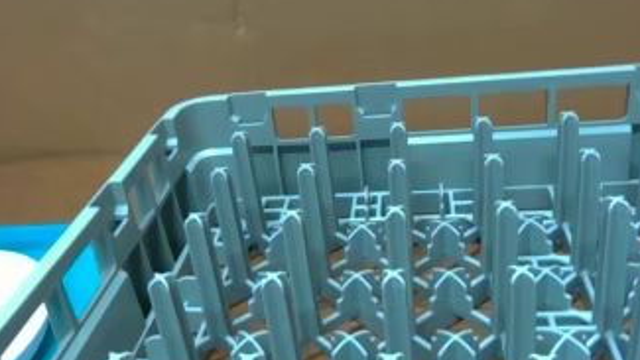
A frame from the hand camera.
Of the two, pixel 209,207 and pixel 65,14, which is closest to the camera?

pixel 209,207

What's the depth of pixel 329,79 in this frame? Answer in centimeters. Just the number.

59.2

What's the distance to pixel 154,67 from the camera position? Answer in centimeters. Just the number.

60.8

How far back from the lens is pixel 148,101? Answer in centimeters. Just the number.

62.7

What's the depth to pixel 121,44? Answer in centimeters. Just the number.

60.2

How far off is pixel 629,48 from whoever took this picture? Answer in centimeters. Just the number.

54.3

